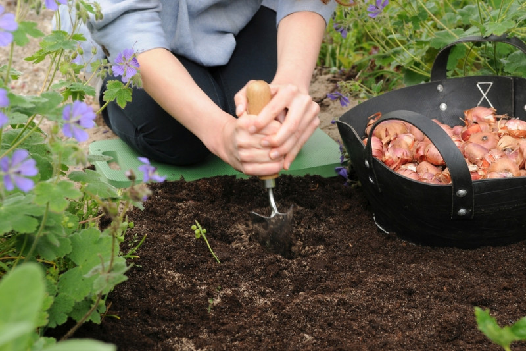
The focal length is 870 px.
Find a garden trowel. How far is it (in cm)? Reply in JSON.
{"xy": [277, 220], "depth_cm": 123.7}
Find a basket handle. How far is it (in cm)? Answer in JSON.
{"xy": [446, 153], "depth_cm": 110.5}
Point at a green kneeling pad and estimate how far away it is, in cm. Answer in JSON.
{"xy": [212, 166], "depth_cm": 155.6}
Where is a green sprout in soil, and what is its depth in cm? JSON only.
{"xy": [202, 234], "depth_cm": 125.2}
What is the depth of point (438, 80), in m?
1.36
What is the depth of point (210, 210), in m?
1.33
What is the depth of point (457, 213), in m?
1.13
